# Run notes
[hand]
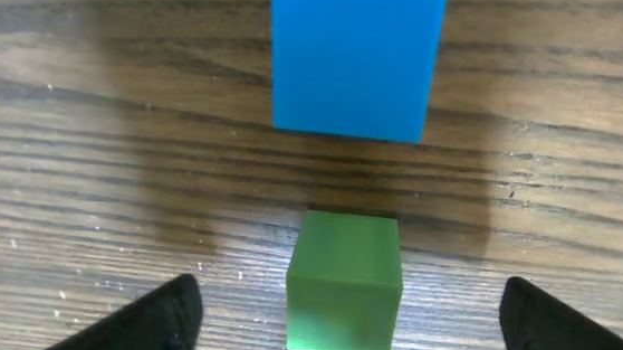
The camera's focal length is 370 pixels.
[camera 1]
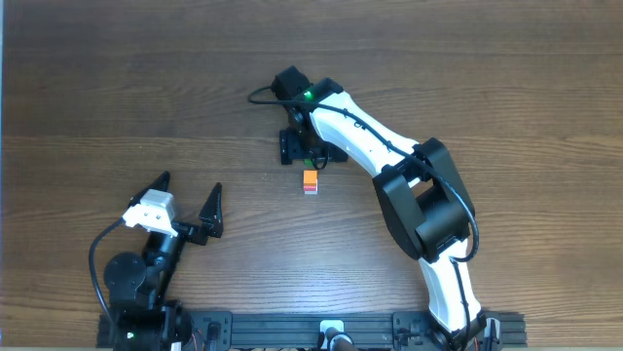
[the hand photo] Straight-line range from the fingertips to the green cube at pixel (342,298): 1.8cm.
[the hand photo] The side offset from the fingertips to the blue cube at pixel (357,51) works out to 0.1cm to the right.
